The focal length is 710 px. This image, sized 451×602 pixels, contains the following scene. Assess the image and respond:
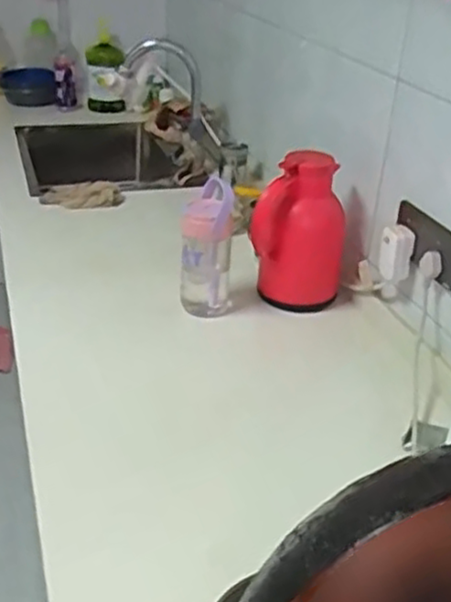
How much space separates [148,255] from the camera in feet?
4.407

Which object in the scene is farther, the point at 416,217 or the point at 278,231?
the point at 278,231

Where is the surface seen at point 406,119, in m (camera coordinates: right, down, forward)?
(0.278, -0.278, 1.103)

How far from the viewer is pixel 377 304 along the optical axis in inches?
46.13

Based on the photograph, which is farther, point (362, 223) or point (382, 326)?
point (362, 223)

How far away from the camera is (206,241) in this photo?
113.8 centimetres

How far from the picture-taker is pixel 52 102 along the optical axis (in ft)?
7.522

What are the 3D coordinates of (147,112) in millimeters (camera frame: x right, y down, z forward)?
(-246, -594, 2279)

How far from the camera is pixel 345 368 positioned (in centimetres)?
110.3

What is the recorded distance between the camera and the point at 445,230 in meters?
1.042

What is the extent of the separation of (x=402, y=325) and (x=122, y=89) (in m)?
0.953

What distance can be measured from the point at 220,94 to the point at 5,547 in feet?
4.162

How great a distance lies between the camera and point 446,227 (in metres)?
1.039

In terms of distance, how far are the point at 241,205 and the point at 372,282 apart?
0.391 metres

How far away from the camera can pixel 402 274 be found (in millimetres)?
1112

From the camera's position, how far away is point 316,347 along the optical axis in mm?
1153

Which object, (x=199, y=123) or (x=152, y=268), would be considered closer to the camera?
(x=152, y=268)

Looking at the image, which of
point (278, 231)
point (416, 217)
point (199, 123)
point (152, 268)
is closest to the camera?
point (416, 217)

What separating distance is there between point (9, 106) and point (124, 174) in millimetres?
437

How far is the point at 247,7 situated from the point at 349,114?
435 millimetres

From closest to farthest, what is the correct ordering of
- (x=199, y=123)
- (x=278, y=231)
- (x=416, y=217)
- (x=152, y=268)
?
1. (x=416, y=217)
2. (x=278, y=231)
3. (x=152, y=268)
4. (x=199, y=123)

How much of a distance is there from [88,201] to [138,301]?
1.432 feet

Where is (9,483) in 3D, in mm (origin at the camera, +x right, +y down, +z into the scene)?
(-570, 483, 1867)
